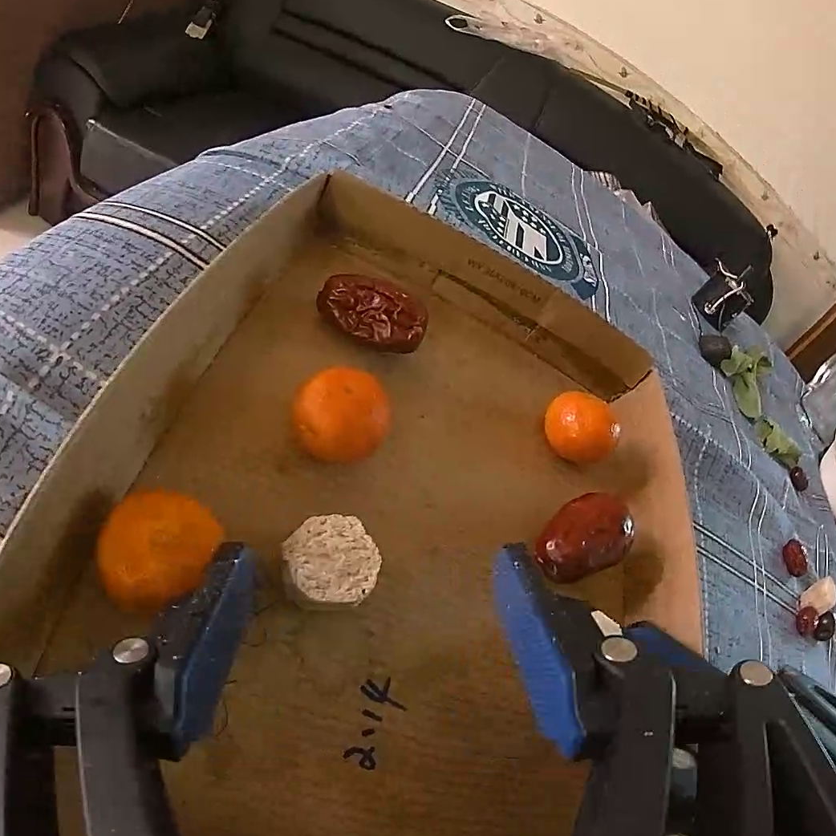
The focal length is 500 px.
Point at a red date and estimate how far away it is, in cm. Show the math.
Location: (375, 311)
Edges: (323, 285), (423, 336)
Apparent size = √((423 − 323)² + (336 − 285)²) = 112 px
Physical size ≈ 4.4 cm
Depth = focal length × physical size / apparent size = 500 × 4.4 / 112 = 19.6 cm
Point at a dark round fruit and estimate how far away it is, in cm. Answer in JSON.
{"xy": [714, 348], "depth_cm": 38.8}
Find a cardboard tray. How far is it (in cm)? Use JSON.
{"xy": [464, 808], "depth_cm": 11.1}
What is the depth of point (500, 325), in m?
0.244
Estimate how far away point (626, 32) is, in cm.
95.7
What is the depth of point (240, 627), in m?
0.096
